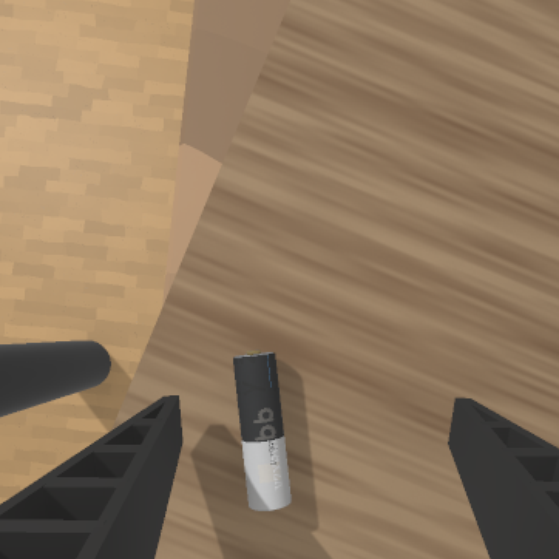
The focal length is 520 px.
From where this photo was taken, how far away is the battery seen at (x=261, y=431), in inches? Approx. 6.3 inches.
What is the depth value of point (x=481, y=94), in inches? Approx. 7.4 inches.
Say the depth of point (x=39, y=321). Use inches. Approx. 37.8 inches.
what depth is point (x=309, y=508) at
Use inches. Approx. 6.8 inches.
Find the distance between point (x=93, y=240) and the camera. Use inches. Approx. 38.4 inches.
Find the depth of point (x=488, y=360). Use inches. Approx. 7.1 inches.
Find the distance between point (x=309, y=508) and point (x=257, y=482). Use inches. Approx. 1.0 inches.
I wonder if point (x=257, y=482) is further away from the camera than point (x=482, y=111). No.
